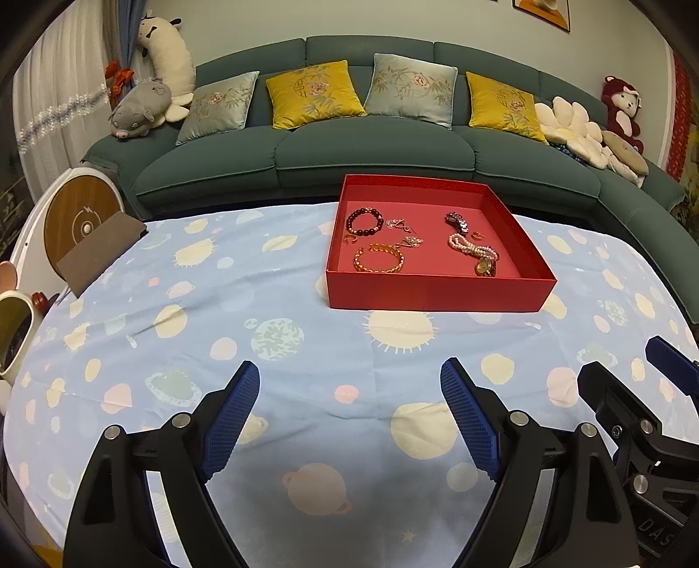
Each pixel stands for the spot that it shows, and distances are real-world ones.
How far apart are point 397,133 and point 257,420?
97.9cm

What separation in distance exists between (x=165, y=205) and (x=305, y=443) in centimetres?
119.2

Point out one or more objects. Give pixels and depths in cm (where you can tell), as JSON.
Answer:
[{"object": "dark bead bracelet", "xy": [363, 221]}, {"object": "shallow red tray", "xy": [437, 297], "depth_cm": 25.0}, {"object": "amber bangle", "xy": [378, 258]}, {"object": "planet-print tablecloth", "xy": [261, 341], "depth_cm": 24.5}]

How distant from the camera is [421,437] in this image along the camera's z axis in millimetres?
179

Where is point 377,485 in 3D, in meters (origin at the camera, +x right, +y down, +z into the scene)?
(0.018, 0.134, 0.154)

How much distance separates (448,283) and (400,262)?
3.25 inches

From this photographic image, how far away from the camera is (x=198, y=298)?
0.28 m

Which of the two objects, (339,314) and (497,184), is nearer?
(339,314)

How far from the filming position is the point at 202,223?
1.343 ft

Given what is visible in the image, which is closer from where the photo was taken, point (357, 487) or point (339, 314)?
point (357, 487)

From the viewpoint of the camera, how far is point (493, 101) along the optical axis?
0.93 meters

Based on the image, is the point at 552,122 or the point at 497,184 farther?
the point at 552,122

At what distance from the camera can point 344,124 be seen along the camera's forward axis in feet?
3.03

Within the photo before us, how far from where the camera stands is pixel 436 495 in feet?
0.47

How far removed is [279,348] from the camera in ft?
0.79

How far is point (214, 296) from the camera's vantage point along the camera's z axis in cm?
28.6

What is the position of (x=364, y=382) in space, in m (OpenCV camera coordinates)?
(0.011, 0.072, 0.214)

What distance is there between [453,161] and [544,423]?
868 mm
